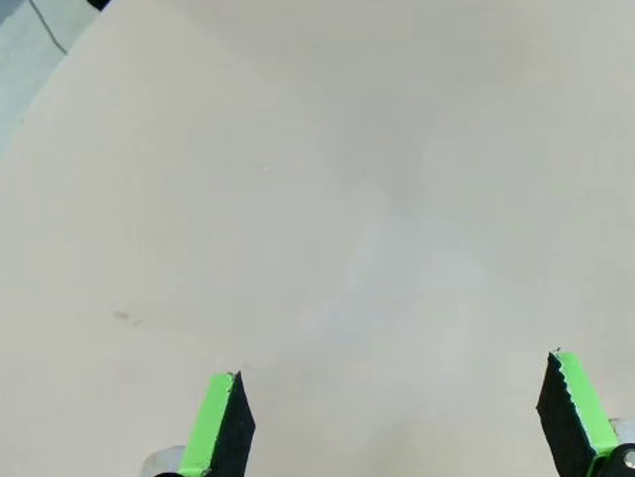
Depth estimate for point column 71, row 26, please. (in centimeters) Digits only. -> 145.9
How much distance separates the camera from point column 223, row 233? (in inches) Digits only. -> 14.1
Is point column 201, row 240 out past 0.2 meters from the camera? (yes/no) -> yes
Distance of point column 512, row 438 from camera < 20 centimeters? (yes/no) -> no
